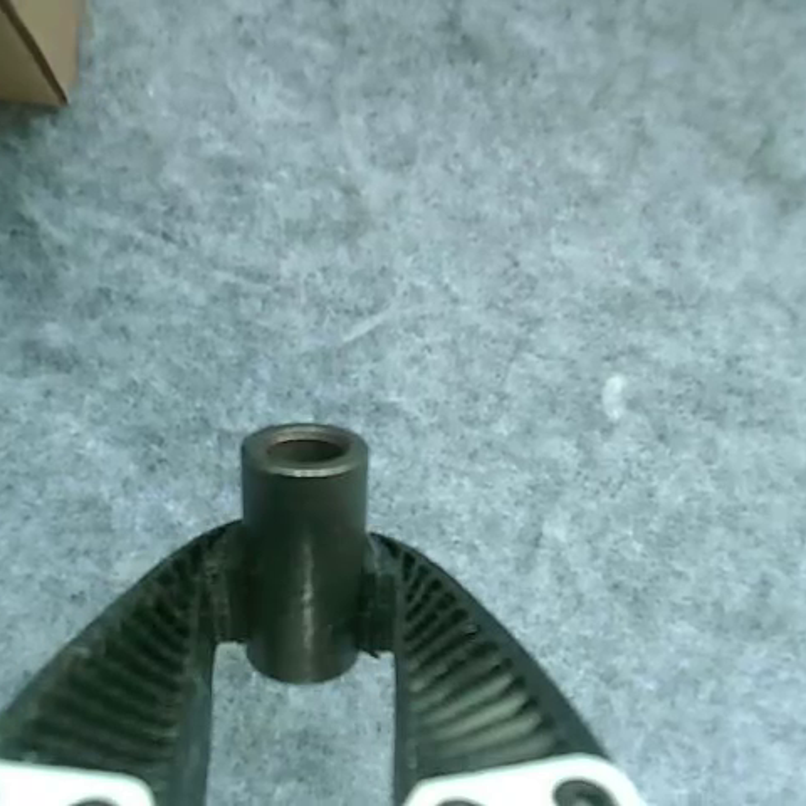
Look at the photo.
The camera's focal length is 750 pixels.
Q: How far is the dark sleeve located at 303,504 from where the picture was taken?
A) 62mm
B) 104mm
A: B)
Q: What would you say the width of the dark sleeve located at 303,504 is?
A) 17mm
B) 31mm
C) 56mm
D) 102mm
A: A)
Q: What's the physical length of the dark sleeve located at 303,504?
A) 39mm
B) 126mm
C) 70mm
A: A)
